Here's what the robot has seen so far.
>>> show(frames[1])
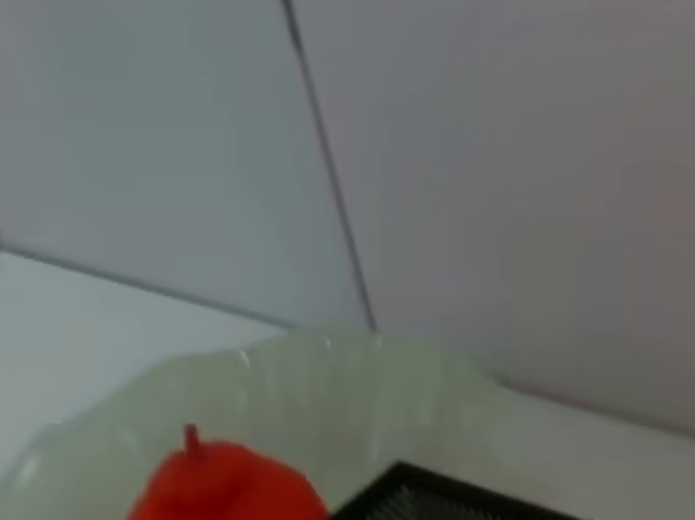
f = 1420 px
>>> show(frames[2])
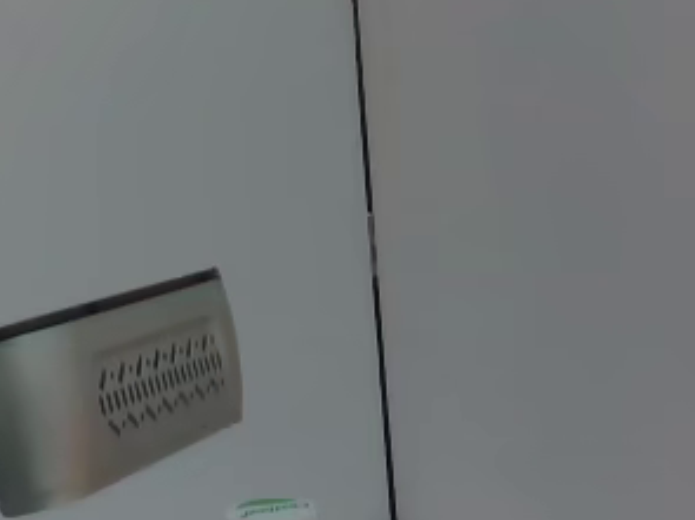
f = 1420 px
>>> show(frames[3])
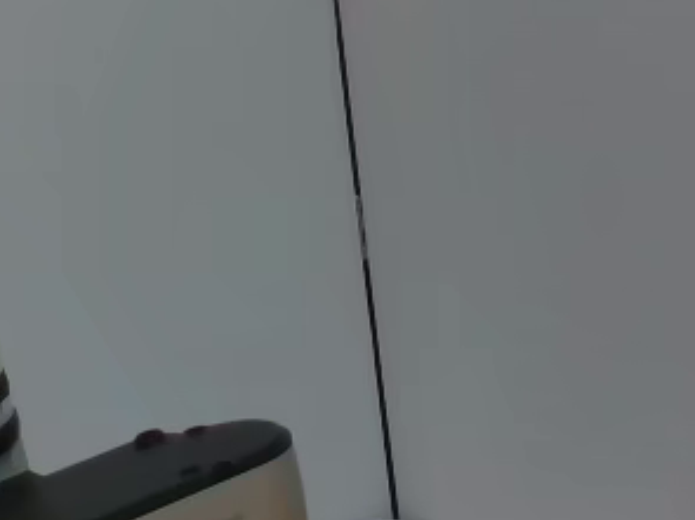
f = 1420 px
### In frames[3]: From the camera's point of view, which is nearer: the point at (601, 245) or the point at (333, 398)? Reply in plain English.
The point at (601, 245), it seems.

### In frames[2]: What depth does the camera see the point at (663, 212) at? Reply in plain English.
Roughly 0.733 m.

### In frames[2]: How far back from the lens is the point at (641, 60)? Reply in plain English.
Its depth is about 0.734 m.

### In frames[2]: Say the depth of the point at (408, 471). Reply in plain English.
1.001 m, roughly.

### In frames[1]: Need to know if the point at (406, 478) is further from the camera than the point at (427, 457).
no

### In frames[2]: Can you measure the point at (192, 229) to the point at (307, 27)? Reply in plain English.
Somewhere around 0.160 m.

